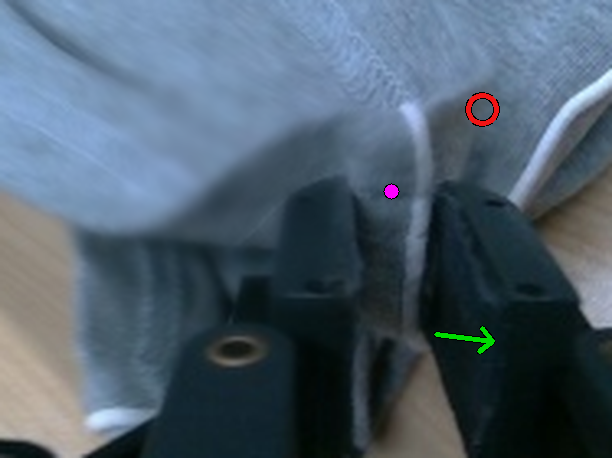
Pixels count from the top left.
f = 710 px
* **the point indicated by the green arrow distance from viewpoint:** 74 mm
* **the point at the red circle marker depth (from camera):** 122 mm
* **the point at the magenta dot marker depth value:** 102 mm
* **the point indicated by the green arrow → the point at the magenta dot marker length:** 34 mm
